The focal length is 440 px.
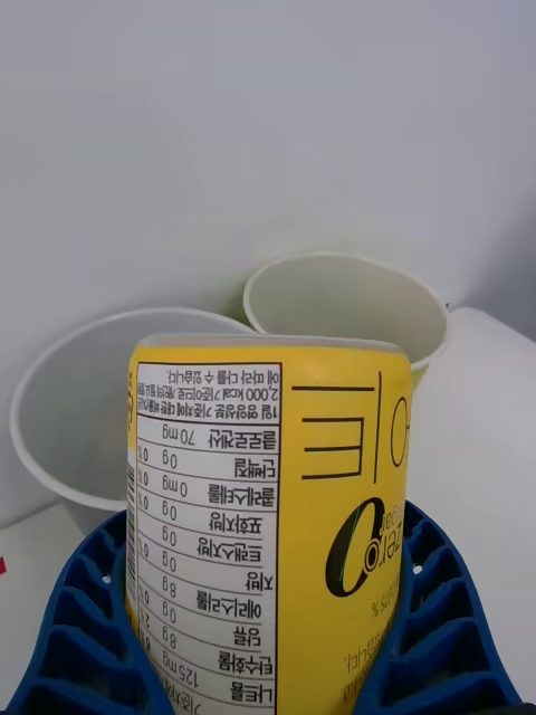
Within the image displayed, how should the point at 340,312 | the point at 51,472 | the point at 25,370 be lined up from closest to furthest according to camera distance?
the point at 51,472 < the point at 25,370 < the point at 340,312

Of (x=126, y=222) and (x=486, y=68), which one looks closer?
(x=126, y=222)

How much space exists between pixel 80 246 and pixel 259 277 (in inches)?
7.37

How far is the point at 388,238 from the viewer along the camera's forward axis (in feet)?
1.940

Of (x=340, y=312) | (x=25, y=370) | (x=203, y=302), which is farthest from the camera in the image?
(x=340, y=312)

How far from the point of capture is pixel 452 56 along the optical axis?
0.461 m

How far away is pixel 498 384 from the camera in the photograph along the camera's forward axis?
2.355 feet

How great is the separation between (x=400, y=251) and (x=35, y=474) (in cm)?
53.9

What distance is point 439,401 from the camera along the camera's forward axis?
67.9cm

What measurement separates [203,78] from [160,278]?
168 mm

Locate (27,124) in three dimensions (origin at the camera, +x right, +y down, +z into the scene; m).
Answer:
(-0.152, -0.150, 0.277)

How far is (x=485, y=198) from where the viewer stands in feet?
2.249

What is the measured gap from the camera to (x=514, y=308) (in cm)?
109.6

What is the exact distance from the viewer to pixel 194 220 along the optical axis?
0.397 metres

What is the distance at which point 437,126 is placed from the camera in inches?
20.17

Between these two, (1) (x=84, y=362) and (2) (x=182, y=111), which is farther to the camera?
(1) (x=84, y=362)

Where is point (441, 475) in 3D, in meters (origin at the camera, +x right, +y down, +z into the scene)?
(0.229, 0.151, 0.572)

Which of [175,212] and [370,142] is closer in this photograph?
[175,212]

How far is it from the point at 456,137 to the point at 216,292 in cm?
36.6

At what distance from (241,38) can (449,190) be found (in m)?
0.394

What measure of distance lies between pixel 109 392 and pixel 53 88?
250 millimetres

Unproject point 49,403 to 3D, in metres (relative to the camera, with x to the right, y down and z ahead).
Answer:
(-0.176, 0.036, 0.354)

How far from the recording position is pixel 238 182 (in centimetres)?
40.1
